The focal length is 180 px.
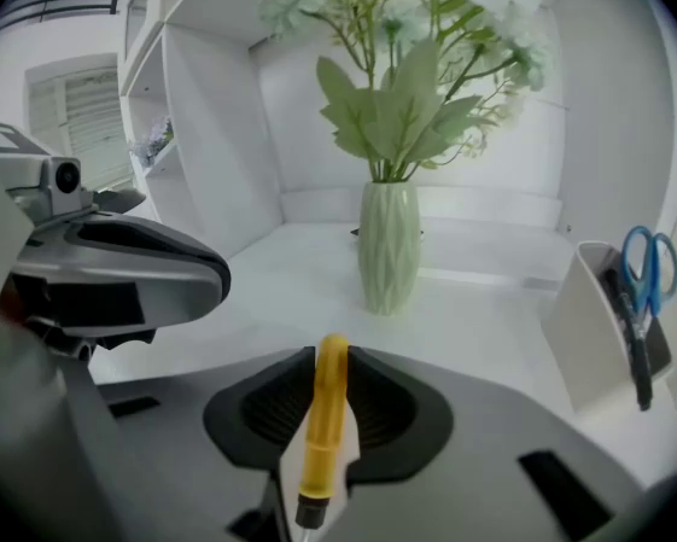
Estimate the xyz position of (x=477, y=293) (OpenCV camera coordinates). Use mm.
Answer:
(163, 29, 186)

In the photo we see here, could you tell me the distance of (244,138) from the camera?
1.079ft

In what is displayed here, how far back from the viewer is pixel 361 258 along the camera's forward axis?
0.159m

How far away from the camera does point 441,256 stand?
0.243 metres

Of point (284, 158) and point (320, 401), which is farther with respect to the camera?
point (284, 158)

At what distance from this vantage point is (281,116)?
0.354 meters

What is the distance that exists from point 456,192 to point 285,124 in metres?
0.430

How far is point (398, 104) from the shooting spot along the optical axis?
0.226 ft

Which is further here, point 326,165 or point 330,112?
point 326,165

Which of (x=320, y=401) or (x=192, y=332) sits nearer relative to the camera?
(x=320, y=401)

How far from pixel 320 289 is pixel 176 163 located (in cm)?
46.3

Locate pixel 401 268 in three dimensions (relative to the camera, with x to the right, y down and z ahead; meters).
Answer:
(0.050, -0.002, 0.141)

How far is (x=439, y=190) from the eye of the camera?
32.8 centimetres

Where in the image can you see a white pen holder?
(610, 325)

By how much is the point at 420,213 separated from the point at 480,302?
0.250 metres

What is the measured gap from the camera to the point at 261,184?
0.410m

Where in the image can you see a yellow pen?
(324, 427)

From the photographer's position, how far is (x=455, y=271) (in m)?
0.214

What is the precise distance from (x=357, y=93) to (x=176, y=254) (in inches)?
4.89
